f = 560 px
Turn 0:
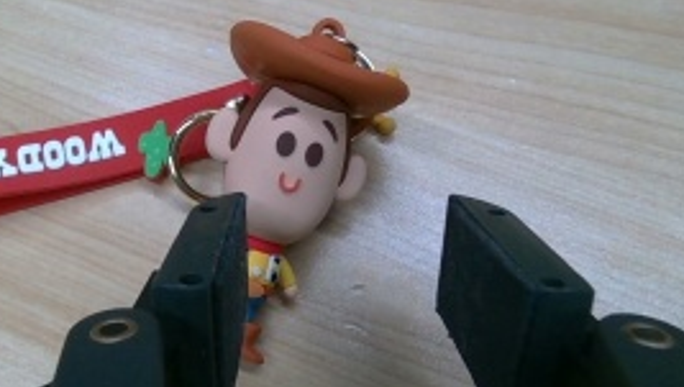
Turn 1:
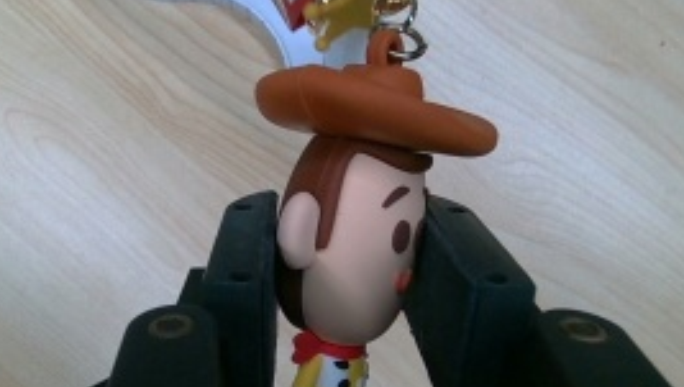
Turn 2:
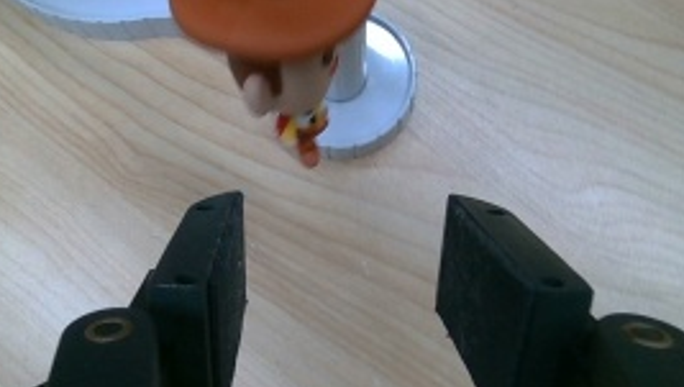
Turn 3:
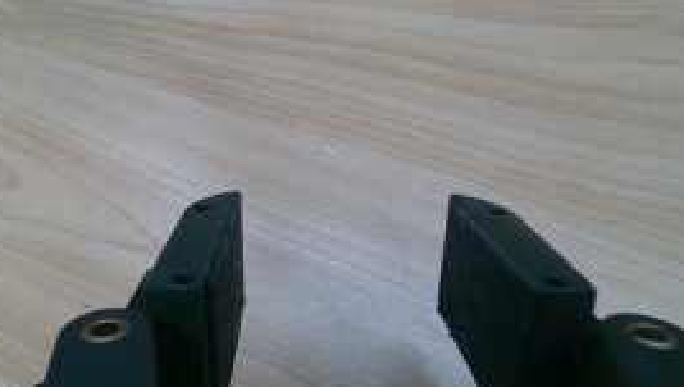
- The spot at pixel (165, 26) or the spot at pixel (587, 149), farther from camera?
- the spot at pixel (165, 26)
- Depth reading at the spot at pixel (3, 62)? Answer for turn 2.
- 0.238 metres
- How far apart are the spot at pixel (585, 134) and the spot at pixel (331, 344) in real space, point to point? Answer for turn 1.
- 0.250 metres
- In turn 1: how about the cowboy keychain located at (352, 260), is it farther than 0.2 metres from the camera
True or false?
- false
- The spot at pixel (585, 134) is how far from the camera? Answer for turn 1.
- 0.303 metres
